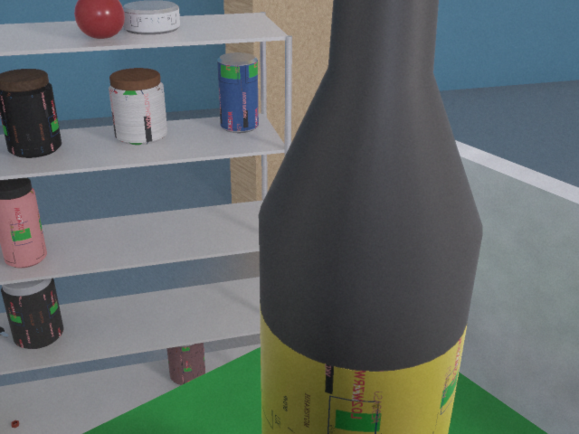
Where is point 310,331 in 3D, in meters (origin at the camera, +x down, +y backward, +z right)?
(0.036, -0.207, 0.007)

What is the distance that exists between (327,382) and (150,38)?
81.6 centimetres

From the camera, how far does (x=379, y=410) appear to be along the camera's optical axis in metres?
0.21

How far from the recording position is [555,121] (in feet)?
10.60

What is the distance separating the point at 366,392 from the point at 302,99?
6.744ft

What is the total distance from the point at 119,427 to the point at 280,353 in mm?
201

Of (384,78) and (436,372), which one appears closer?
(384,78)

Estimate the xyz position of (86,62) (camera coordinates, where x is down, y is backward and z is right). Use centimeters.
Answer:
(-73.5, -308.9, -96.8)

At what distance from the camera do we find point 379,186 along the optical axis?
0.19m

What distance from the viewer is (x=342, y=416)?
0.715 ft

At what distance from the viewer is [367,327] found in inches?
7.82

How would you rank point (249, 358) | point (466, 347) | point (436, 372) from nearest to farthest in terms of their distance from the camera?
point (436, 372)
point (249, 358)
point (466, 347)

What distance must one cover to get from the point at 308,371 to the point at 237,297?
109.1cm

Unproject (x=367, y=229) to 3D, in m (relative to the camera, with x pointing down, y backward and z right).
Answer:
(0.004, -0.189, 0.023)

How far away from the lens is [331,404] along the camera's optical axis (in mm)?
217

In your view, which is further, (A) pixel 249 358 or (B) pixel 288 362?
(A) pixel 249 358

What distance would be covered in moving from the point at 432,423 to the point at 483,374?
277mm

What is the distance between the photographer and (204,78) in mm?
3270

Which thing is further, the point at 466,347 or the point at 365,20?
the point at 466,347

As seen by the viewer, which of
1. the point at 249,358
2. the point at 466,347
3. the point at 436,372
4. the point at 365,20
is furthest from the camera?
the point at 466,347

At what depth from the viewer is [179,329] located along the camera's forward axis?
3.948ft

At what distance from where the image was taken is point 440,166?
0.19 metres

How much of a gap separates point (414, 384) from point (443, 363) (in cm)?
1.3
